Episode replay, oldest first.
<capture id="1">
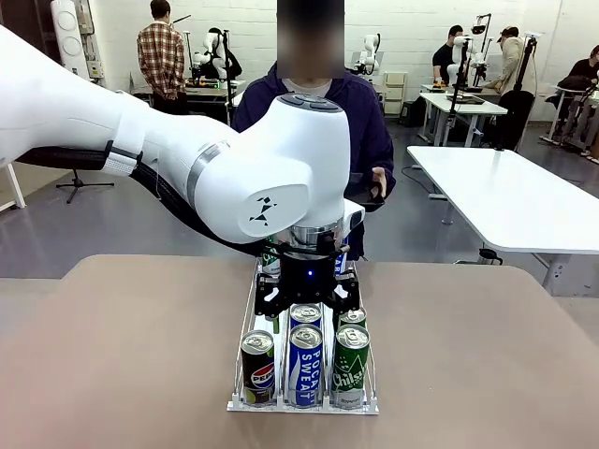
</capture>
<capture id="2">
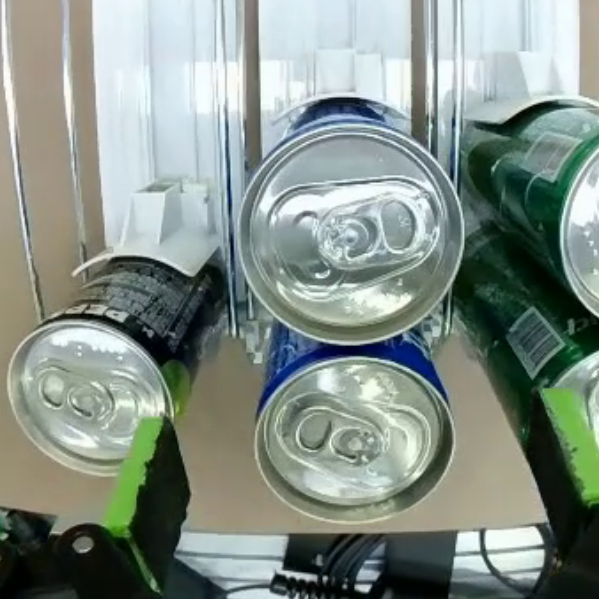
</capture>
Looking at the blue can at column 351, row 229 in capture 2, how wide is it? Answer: About 5.0 centimeters.
